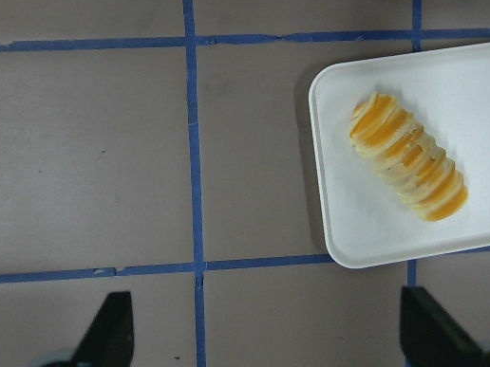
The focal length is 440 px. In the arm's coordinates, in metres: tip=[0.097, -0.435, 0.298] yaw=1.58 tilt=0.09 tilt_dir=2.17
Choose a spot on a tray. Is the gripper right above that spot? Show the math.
Tray: pixel (468, 92)
Spot straight below the gripper: (221, 176)
Gap right in the image ≈ 0.268 m
Gap up in the image ≈ 0.085 m
Image right, in the arm's axes = (cos(yaw), sin(yaw)) = (cos(1.58), sin(1.58)) = (-0.009, 1.000)
Image up, in the arm's axes = (-sin(yaw), cos(yaw)) = (-1.000, -0.009)
Move = gap right × image right + gap up × image up = 0.268 × (-0.009, 1.000) + 0.085 × (-1.000, -0.009) = (-0.087, 0.267) m
Goal = tip + move = (0.097, -0.435) + (-0.087, 0.267) = (0.010, -0.168) m
Distance to move = √((-0.087)² + 0.267²) = 0.281 m
Lined up (within 0.02 m)? 0.281 ≥ 0.02, so no
